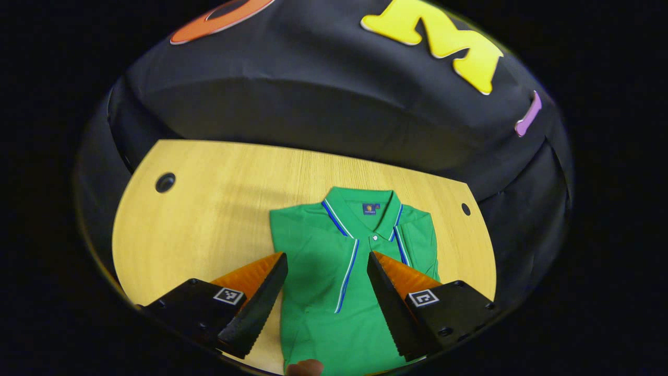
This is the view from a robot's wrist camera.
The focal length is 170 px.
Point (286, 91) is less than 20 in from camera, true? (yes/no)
Yes

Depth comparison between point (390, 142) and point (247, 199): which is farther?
point (390, 142)

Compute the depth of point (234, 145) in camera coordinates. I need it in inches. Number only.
12.5

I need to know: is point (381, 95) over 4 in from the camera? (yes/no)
Yes

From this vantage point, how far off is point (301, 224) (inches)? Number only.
10.0

